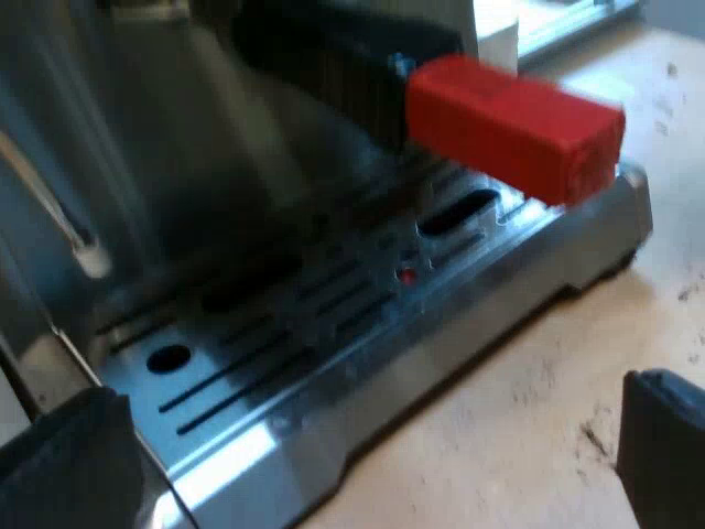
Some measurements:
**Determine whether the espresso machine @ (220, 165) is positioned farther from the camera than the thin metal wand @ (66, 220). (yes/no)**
yes

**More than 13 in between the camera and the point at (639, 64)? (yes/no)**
yes

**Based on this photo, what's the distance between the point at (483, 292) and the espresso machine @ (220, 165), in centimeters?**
approx 14.3 cm

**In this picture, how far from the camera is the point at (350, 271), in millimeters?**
The depth is 323 mm.

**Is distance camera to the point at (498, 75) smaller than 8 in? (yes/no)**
yes

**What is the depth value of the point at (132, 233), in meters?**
The point at (132, 233) sits about 0.316 m away.

